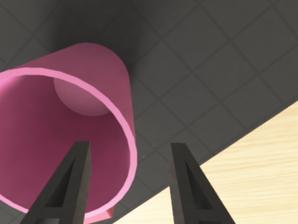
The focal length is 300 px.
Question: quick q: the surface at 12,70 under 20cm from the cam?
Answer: Yep.

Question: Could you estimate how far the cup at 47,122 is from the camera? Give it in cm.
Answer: About 20.2cm from the camera.

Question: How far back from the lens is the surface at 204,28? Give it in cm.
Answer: Its depth is about 20.1cm.

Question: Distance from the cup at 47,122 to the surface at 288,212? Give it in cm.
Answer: 22.0cm or so.

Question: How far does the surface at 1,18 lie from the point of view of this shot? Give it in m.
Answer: Depth: 0.203m.

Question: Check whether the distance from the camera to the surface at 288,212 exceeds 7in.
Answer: Yep.

